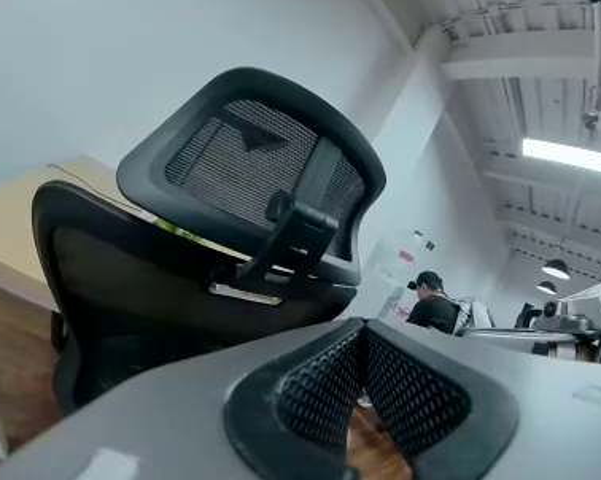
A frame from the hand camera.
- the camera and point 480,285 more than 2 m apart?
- yes
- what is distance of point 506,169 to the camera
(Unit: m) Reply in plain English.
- It's roughly 2.39 m from the lens.
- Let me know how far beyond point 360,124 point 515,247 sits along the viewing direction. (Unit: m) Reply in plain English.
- 2.53 m, approximately.
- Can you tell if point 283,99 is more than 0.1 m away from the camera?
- yes
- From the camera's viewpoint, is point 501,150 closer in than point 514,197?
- yes
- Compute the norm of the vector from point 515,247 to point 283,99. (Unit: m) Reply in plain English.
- Around 6.26 m, point to point.
